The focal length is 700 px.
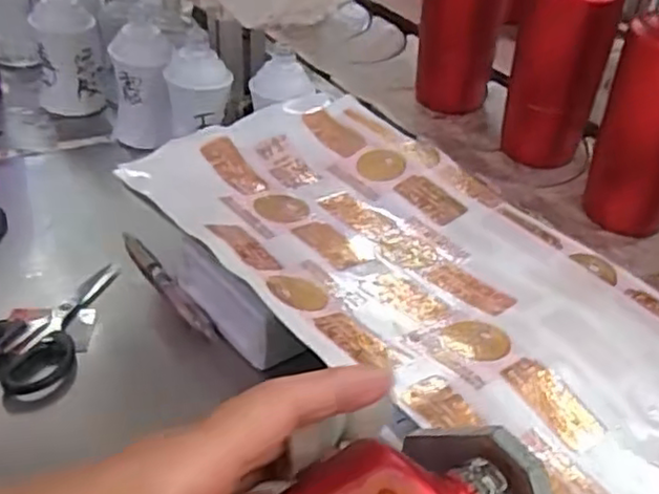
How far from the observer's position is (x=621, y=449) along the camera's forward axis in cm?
35.9

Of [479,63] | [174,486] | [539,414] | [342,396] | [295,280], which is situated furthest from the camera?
[479,63]

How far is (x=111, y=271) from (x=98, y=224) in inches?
2.77

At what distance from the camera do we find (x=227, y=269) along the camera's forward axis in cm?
44.4

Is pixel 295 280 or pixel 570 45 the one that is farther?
pixel 570 45

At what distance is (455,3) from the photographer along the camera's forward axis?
2.309 ft

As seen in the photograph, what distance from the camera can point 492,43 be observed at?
0.723 meters

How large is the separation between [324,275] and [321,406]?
9.03 inches

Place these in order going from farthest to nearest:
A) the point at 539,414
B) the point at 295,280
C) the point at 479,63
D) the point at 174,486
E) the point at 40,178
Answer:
the point at 479,63, the point at 40,178, the point at 295,280, the point at 539,414, the point at 174,486

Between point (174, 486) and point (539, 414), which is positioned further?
point (539, 414)

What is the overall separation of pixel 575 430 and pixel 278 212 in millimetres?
265

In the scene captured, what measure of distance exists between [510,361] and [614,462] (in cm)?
7.8

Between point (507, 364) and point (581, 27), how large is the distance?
1.140 feet

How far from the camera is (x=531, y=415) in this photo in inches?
14.20

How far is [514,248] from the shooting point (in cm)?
49.3

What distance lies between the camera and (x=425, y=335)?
41.3 cm

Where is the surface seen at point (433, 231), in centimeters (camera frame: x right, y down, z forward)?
(7.8, -1.1, 51.3)

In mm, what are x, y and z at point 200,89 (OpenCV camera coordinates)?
(-105, -131, 616)

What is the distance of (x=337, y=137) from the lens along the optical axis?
60.8cm

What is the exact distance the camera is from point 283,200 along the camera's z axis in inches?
21.08

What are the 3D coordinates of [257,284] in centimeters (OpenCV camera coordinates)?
(-4.3, 2.4, 43.4)

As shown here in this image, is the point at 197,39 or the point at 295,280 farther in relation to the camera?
the point at 197,39

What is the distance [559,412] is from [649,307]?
0.130 metres
